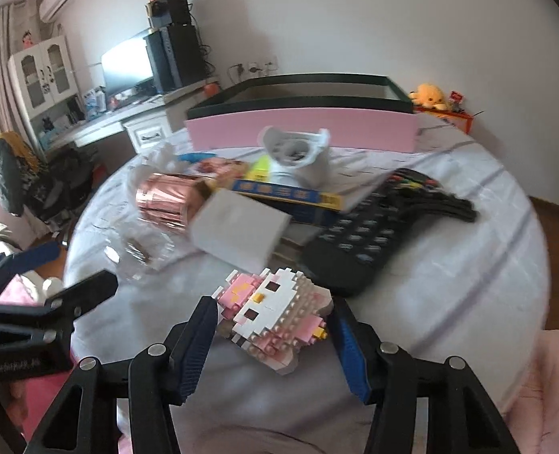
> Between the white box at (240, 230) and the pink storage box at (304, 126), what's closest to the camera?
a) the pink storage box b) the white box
b) the white box
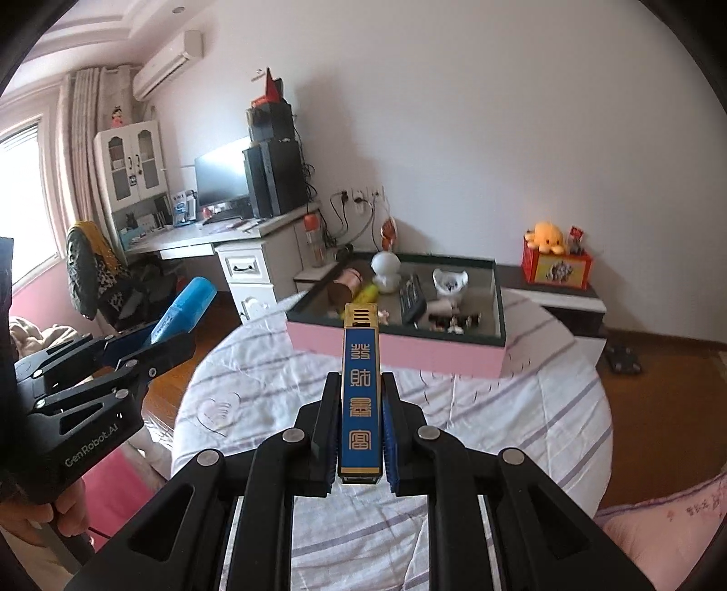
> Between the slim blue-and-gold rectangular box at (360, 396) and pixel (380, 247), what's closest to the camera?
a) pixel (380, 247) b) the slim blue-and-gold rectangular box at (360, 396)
b) the slim blue-and-gold rectangular box at (360, 396)
